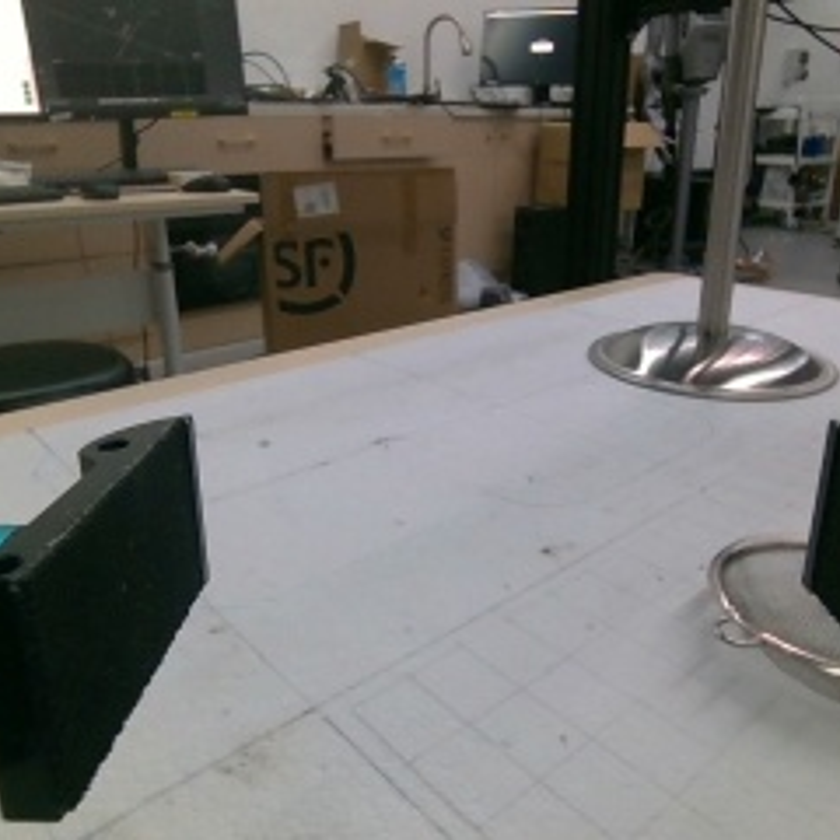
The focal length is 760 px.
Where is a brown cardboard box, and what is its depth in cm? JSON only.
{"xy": [362, 222], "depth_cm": 193.5}
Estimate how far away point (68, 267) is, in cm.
201.6
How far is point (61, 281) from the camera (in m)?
1.817
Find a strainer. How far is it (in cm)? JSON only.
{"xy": [761, 558], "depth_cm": 26.0}
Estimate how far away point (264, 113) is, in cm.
257.1
